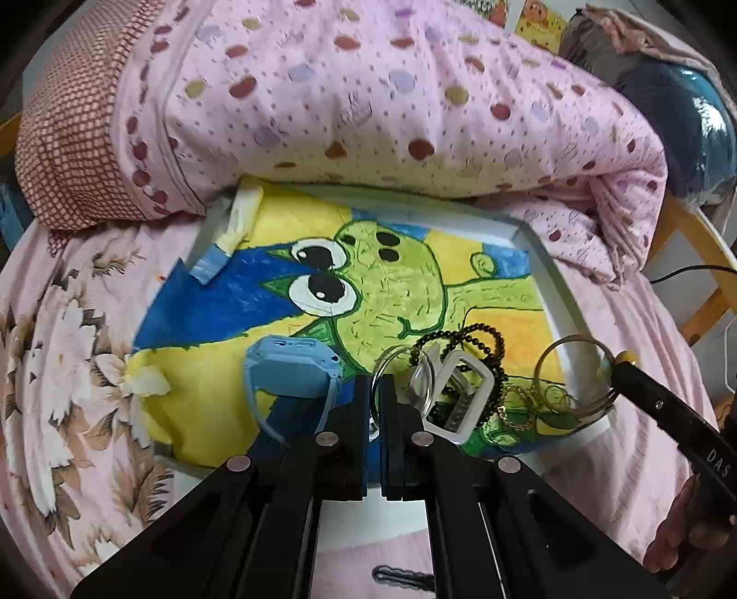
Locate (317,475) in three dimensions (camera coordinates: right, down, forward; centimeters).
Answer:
(-1.4, 4.4, 6.5)

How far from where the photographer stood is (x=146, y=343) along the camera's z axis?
0.124m

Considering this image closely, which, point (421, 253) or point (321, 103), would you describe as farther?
point (421, 253)

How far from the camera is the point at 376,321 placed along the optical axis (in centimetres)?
22.1

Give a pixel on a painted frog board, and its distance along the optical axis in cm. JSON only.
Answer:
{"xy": [285, 258], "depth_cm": 24.0}

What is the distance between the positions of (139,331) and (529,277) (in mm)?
368

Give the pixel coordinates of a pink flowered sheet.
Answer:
(60, 350)

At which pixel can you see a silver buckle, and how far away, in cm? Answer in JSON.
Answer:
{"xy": [461, 396], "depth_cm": 18.4}

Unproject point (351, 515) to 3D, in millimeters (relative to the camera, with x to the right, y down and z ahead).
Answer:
(-11, 123, 137)

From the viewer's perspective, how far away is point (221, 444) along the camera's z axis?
0.142 metres

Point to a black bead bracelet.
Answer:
(479,332)

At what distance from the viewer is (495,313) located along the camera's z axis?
0.826 feet

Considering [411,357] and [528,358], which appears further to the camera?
[528,358]

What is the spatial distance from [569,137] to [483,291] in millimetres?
179

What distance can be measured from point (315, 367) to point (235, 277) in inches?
4.78

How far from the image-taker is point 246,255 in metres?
0.232

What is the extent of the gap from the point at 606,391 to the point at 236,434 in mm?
304

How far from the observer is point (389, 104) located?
159 millimetres

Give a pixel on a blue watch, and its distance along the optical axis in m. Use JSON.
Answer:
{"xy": [290, 373], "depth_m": 0.152}

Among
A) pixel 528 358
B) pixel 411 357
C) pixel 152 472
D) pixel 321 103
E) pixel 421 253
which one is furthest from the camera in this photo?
pixel 421 253

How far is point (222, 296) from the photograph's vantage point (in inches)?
7.98

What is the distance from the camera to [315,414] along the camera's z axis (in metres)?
0.165

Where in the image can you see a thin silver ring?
[386,368]
